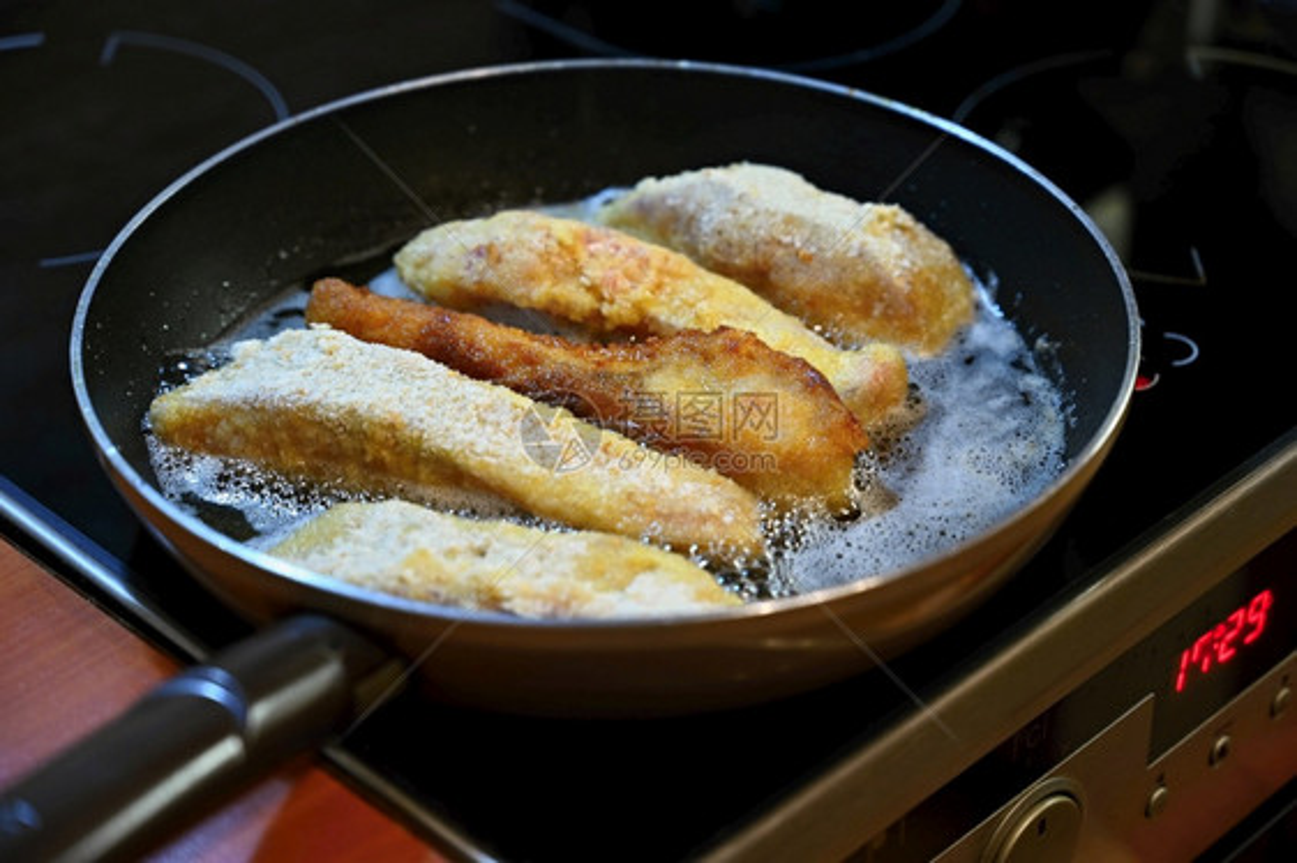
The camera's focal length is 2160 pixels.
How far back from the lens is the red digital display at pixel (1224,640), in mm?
587 millimeters

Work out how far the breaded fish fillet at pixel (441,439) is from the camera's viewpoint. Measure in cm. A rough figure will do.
57 centimeters

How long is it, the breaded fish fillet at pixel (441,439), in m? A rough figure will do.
0.16 meters

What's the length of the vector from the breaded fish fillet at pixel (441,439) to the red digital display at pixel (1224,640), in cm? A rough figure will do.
22 centimeters

